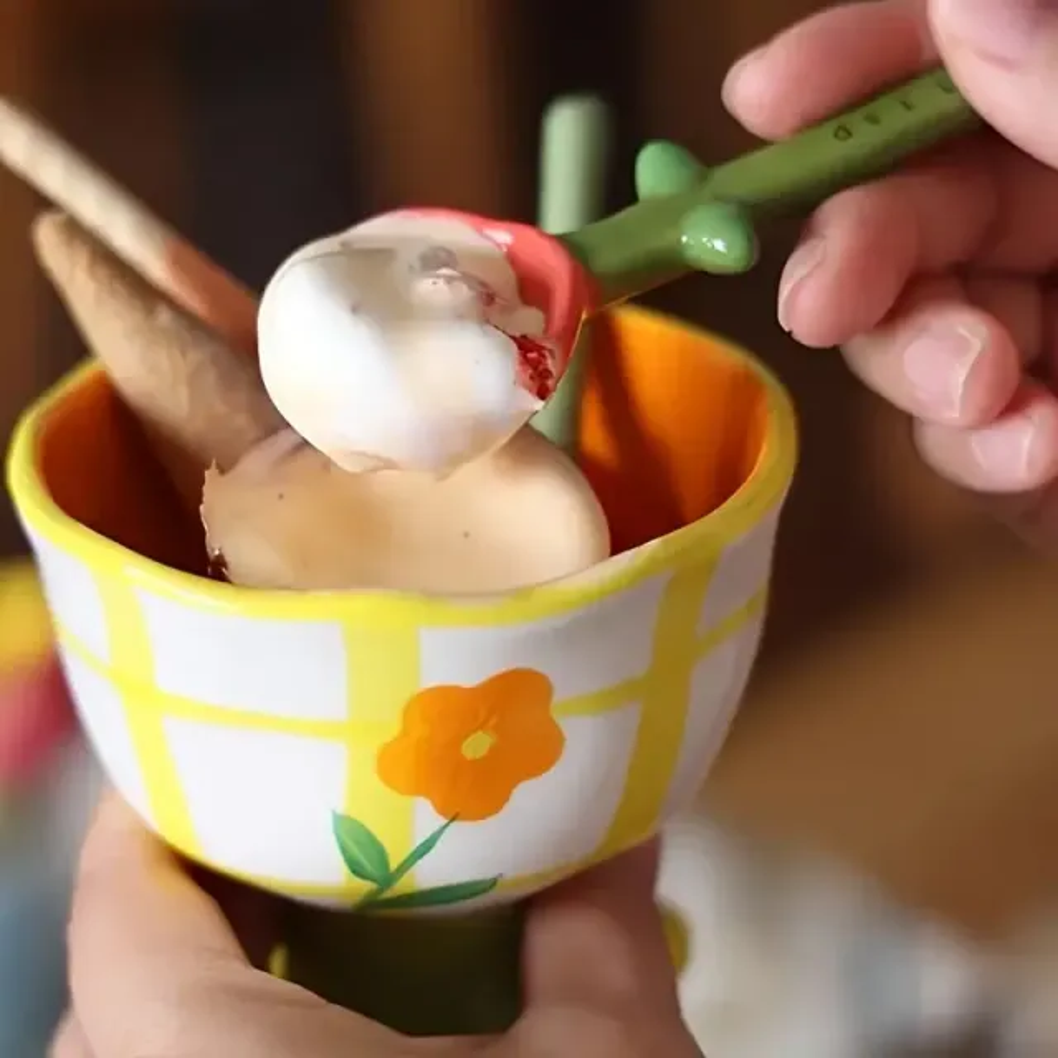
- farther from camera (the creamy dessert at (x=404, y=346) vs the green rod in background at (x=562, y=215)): the green rod in background
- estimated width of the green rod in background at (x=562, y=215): 9 mm
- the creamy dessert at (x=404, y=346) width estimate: 38 mm
